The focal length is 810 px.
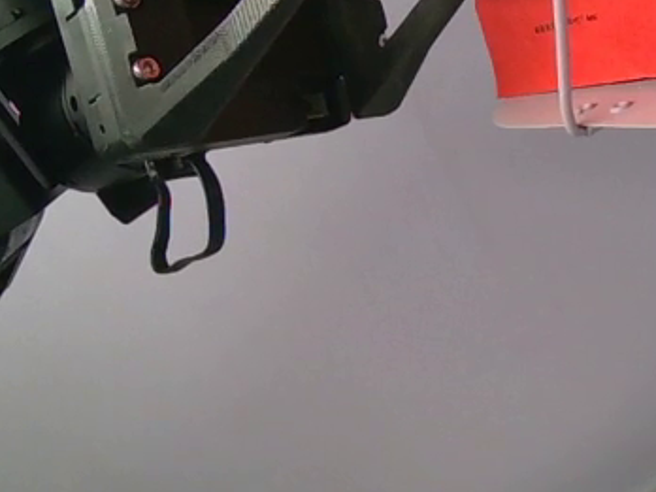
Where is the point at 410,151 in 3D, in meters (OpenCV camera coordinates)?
(0.071, -0.079, 0.680)

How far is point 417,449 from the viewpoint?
756 millimetres

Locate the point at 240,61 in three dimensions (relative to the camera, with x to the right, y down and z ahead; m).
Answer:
(-0.023, -0.051, 0.231)

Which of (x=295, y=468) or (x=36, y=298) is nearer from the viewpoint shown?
(x=36, y=298)

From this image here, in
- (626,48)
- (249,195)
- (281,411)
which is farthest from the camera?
(281,411)

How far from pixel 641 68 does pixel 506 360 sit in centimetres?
57.2

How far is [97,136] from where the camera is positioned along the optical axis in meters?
0.269

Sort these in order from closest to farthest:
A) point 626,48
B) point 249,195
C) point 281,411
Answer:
point 626,48 < point 249,195 < point 281,411

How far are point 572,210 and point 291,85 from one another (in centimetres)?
48.5

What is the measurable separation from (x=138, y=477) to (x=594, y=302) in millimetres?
440

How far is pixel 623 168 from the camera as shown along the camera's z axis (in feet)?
2.324

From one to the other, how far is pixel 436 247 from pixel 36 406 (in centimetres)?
35.8

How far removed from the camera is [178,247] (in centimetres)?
69.4

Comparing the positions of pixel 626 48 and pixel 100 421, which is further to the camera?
pixel 100 421

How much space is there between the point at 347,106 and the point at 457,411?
0.509 m

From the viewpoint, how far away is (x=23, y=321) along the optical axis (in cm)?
69.3

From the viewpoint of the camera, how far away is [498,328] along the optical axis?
73.4 centimetres

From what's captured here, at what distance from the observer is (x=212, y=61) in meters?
0.232

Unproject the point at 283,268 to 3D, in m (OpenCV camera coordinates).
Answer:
(-0.034, 0.020, 0.703)

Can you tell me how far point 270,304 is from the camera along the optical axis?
70.9 cm

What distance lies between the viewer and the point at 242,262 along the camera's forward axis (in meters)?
0.699

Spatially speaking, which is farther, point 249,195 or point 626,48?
point 249,195

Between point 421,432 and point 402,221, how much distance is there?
203mm
